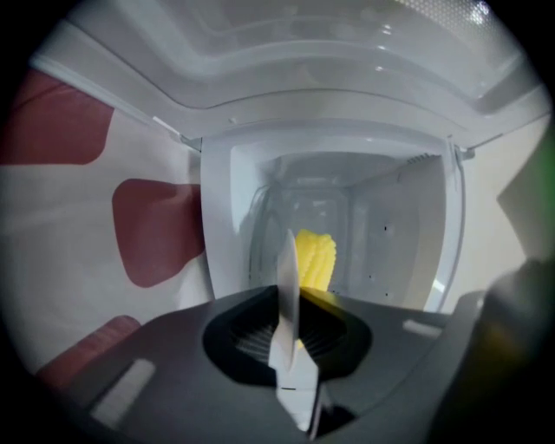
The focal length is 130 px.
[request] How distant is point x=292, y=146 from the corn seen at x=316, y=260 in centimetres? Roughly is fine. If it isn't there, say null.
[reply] roughly 10 centimetres
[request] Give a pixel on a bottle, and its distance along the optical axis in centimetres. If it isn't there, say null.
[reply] null
